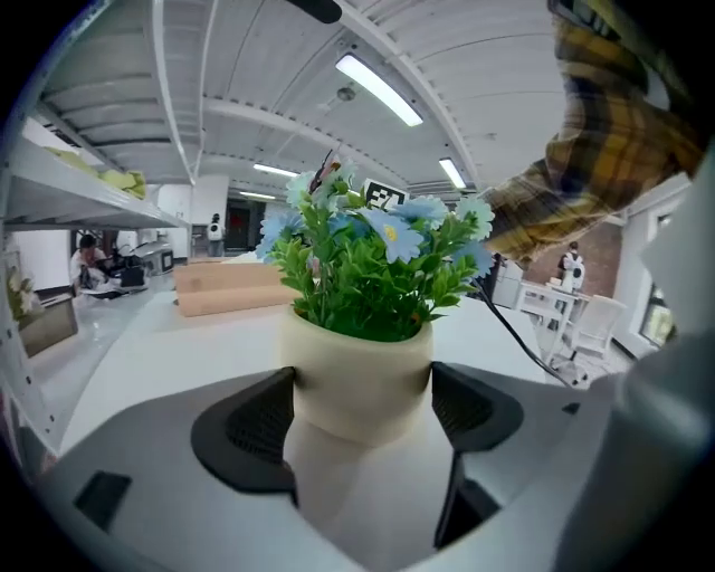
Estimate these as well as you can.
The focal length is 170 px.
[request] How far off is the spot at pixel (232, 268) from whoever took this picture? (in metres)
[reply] 0.238 metres
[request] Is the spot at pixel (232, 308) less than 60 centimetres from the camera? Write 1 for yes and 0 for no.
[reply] 1
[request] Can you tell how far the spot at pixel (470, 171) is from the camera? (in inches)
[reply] 102.7 inches
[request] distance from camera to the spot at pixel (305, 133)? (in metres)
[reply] 2.159 metres
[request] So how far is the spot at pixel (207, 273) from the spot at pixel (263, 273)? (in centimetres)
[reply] 9.3 centimetres
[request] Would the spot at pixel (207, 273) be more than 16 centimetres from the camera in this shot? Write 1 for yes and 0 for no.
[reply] 1
